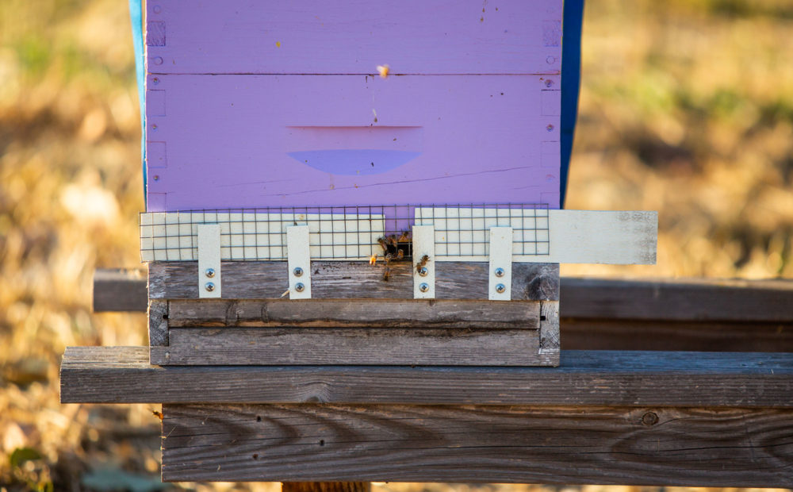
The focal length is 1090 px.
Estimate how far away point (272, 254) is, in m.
1.087
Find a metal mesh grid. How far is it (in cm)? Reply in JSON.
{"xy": [346, 229], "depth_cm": 108.6}
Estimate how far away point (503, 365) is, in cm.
111.5
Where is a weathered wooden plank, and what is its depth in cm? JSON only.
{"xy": [355, 280], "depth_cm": 109.1}
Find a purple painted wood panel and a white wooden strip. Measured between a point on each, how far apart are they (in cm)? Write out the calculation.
Purple painted wood panel: pixel (350, 140), depth ≈ 109.3 cm
White wooden strip: pixel (259, 236), depth ≈ 108.5 cm
Difference in the image plane ≈ 13.2 cm
Depth difference = 109.3 − 108.5 = 0.8 cm
Straight-line distance = √(difference in the image plane² + depth difference²) = √(13.2² + 0.8²) = 13.2 cm
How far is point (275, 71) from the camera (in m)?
1.076
